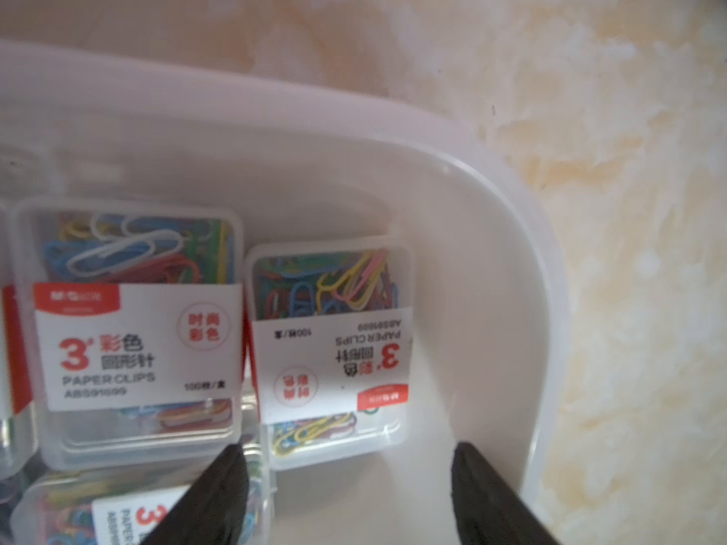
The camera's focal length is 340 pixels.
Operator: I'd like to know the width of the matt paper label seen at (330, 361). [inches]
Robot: About 1.2 inches
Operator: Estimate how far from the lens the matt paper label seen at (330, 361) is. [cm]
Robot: About 10.3 centimetres
